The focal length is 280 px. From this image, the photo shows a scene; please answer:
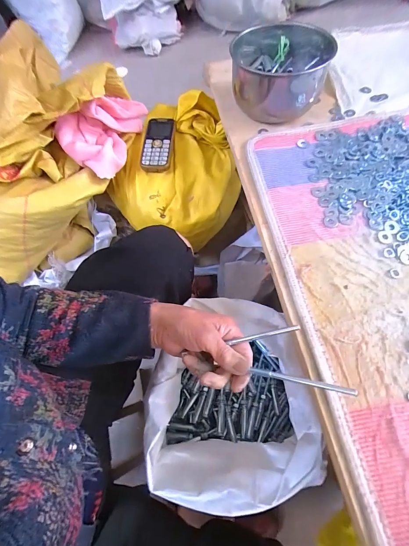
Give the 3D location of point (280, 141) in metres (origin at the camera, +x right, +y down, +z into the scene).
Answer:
(0.128, -0.221, 0.468)

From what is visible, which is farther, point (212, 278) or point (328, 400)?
point (212, 278)

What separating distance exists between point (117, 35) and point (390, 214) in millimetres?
1609

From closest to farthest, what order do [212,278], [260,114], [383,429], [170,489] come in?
[383,429]
[170,489]
[260,114]
[212,278]

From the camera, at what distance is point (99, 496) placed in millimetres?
341

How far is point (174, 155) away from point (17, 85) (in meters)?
0.259

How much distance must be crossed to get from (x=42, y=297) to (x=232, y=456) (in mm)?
330

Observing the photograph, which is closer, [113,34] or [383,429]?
[383,429]

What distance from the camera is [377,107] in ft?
1.666

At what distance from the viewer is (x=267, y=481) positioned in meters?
0.349

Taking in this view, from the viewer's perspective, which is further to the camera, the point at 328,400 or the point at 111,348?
the point at 111,348

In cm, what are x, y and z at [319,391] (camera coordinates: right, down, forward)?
(12.0, 12.4, 29.0)

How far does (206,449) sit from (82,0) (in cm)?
189.0

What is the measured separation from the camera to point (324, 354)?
307mm

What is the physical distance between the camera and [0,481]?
206mm

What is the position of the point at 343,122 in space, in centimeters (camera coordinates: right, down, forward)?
(24.6, -26.4, 48.8)

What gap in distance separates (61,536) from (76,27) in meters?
1.841

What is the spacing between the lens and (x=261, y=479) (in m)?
0.350

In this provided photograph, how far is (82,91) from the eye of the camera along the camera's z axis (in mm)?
463

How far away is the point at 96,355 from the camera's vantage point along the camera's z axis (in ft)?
1.203

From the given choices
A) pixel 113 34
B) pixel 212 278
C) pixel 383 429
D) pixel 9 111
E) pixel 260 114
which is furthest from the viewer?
pixel 113 34

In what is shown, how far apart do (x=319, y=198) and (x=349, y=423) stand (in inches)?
11.50

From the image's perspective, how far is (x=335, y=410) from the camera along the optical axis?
28.1 cm
